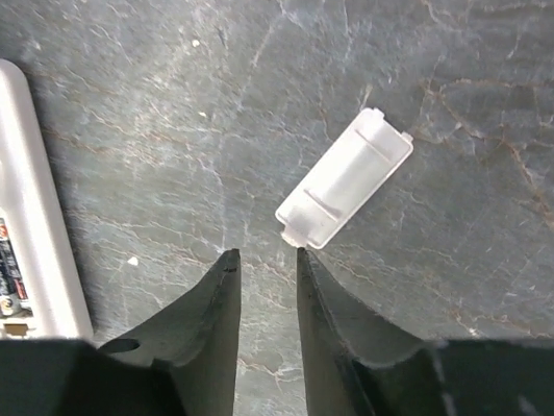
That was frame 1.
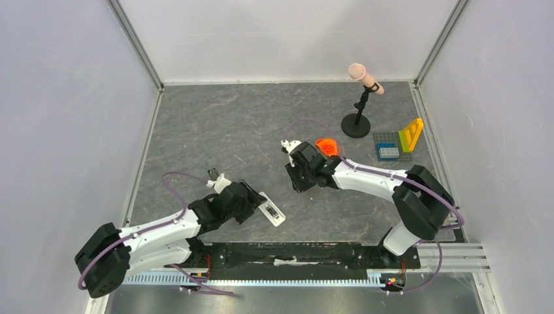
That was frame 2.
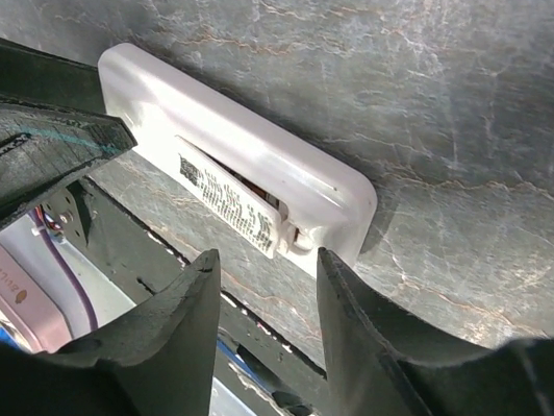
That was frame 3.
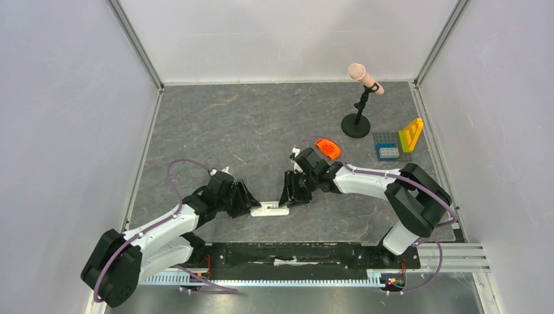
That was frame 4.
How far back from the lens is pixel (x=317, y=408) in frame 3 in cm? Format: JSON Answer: {"answer_cm": 27.1}
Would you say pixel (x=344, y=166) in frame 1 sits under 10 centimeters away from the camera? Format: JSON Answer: {"answer": false}
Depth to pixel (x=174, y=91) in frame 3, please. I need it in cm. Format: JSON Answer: {"answer_cm": 16.5}
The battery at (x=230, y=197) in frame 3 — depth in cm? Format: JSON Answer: {"answer_cm": 16.3}
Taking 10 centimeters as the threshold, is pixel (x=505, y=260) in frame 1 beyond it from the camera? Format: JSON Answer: {"answer": true}
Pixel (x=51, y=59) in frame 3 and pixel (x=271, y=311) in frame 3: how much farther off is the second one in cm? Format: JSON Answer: {"answer_cm": 4.8}
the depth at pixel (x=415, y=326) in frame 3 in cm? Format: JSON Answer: {"answer_cm": 8.3}
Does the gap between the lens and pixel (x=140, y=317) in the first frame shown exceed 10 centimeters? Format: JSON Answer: {"answer": true}
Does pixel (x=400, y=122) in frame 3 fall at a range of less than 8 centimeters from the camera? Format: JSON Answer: {"answer": false}
